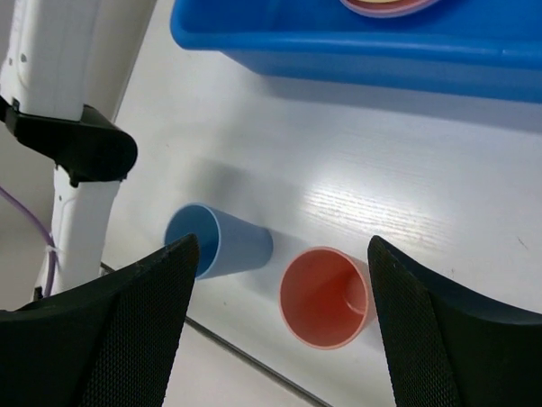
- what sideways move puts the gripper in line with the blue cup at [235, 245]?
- From here, 0.06 m left.
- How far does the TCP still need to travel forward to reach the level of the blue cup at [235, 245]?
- Estimated 0.13 m.
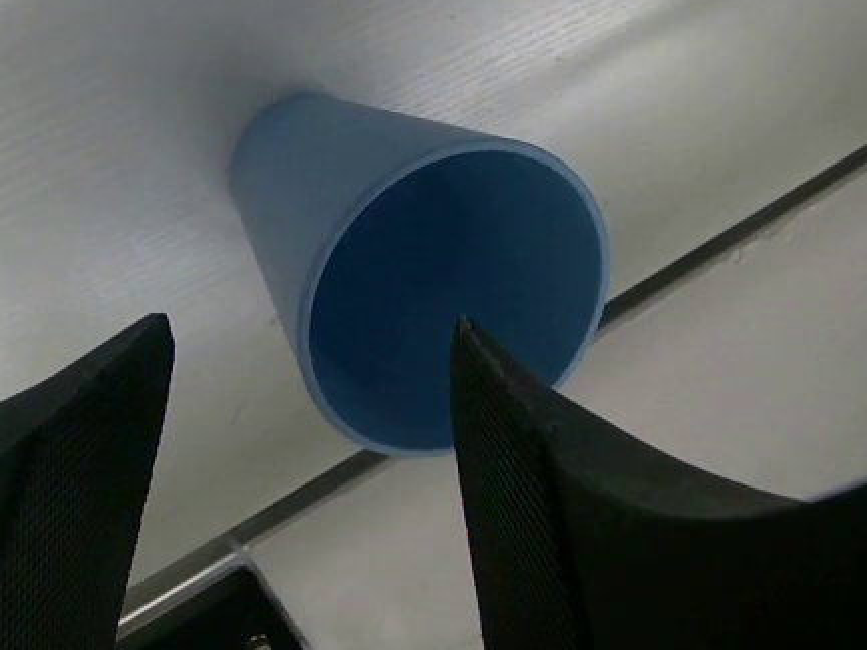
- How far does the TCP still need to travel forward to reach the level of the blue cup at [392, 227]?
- Estimated 0.11 m.
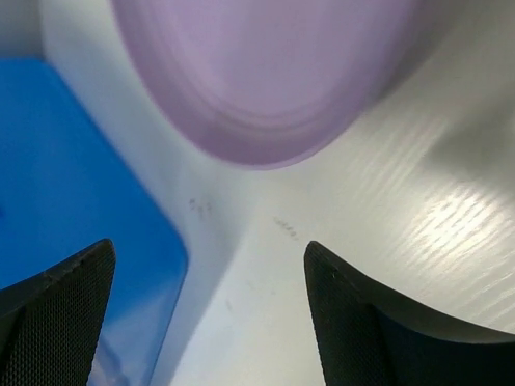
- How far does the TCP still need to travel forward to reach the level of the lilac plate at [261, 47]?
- Estimated 0.10 m.
